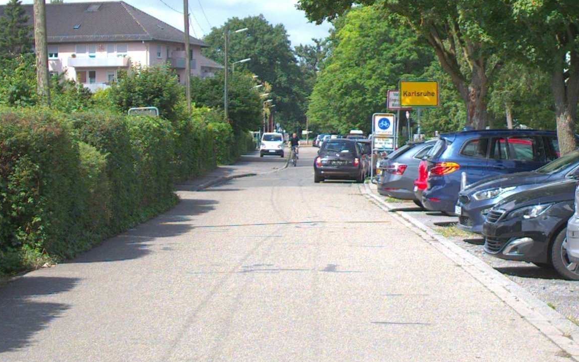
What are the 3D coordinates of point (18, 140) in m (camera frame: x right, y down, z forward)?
(-3.02, -0.45, 19.42)

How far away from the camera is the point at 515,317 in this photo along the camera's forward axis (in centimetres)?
1446

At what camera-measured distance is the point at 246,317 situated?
14.3 meters

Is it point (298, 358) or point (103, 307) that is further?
point (103, 307)

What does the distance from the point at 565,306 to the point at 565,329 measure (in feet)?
5.82

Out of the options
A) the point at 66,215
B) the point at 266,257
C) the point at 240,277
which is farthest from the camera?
the point at 266,257

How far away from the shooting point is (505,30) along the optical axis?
26.4 m

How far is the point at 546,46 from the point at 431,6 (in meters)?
13.1

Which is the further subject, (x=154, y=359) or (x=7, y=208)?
(x=7, y=208)

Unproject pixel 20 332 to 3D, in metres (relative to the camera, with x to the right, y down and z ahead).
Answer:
(-2.02, 1.12, 13.07)

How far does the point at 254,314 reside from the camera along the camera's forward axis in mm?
14617

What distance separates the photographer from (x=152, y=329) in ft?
43.5

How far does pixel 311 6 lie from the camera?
41.3 m

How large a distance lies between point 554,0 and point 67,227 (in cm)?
794

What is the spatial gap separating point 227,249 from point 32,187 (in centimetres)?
385

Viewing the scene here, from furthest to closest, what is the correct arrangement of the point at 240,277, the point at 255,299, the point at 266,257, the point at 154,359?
the point at 266,257 > the point at 240,277 > the point at 255,299 > the point at 154,359

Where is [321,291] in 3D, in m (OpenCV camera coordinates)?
(0.31, 1.05, 16.73)

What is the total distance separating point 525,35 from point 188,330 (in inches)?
551

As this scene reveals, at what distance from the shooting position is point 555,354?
39.7 feet

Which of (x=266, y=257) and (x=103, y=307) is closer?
(x=103, y=307)

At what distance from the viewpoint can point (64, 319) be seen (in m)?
14.0

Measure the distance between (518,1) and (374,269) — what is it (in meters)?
7.36

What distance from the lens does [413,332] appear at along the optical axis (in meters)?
13.3
